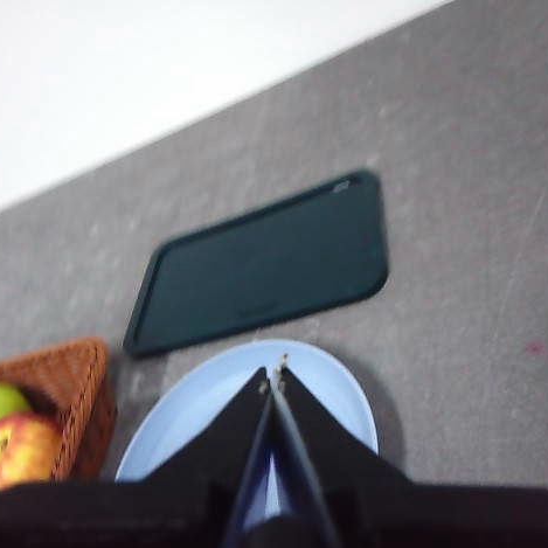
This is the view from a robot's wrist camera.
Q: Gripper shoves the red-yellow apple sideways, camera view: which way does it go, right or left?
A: Left.
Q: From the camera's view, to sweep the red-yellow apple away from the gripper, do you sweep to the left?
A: Yes.
